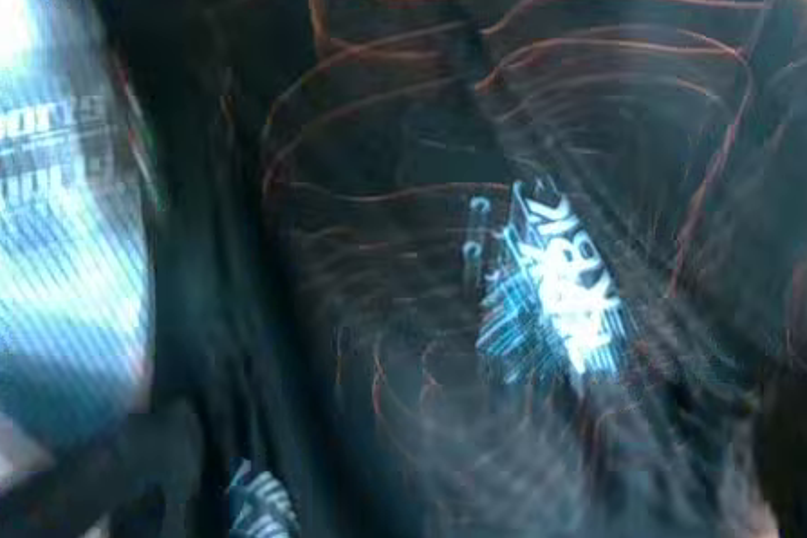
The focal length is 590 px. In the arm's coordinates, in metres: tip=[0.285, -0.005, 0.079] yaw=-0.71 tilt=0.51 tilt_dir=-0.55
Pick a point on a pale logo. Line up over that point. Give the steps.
Pale logo: at (551, 284)
Going straight down, the gripper lands at: (322, 229)
Error right in the image: about 0.083 m
Error up in the image: about -0.038 m
Image right, in the arm's axes = (cos(yaw), sin(yaw)) = (cos(-0.71), sin(-0.71)) = (0.758, -0.652)
Image up, in the arm's axes = (-sin(yaw), cos(yaw)) = (0.652, 0.758)
Move = error right * image right + error up * image up = 0.083 * (0.758, -0.652) + (-0.038) * (0.652, 0.758) = (0.038, -0.083) m
Goal = tip + move = (0.285, -0.005) + (0.038, -0.083) = (0.323, -0.088) m
Length of the move = sqrt(0.038^2 + (-0.083)^2) = 0.091 m
Lined up before the move (within 0.02 m)? 0.091 >= 0.02, so no
